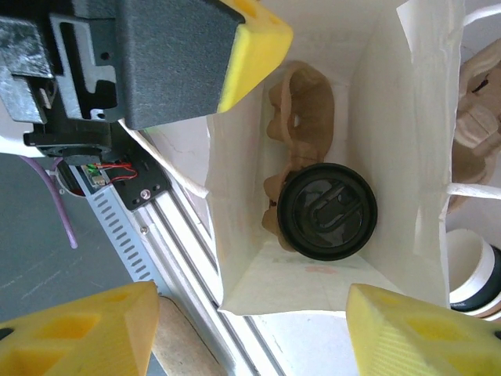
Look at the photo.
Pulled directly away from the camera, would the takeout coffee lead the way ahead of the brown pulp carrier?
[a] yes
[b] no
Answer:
b
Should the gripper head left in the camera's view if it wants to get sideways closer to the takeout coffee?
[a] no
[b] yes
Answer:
a
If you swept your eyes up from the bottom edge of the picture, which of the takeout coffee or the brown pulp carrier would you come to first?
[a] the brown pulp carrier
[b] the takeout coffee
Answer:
b
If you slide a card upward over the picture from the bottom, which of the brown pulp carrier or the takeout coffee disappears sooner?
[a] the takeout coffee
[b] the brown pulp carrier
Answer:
a
